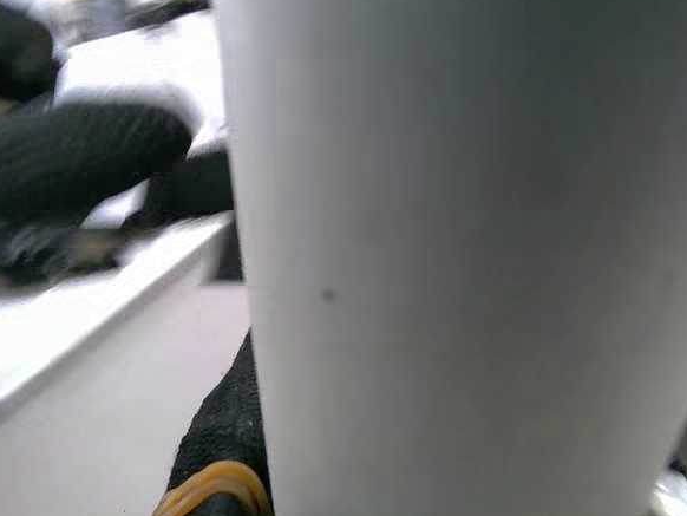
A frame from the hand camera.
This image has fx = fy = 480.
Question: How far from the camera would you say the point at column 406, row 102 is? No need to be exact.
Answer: 41 millimeters

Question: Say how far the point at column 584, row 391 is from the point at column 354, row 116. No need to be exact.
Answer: 37 millimeters

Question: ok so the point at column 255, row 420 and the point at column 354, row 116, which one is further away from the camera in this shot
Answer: the point at column 255, row 420

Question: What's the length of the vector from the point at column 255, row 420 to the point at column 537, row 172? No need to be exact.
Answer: 49 millimeters

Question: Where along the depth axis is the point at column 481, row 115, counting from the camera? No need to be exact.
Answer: 40 millimeters

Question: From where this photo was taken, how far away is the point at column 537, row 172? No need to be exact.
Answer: 41 millimeters

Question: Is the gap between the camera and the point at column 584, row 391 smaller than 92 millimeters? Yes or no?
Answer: yes

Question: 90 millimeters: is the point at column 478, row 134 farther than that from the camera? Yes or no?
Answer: no

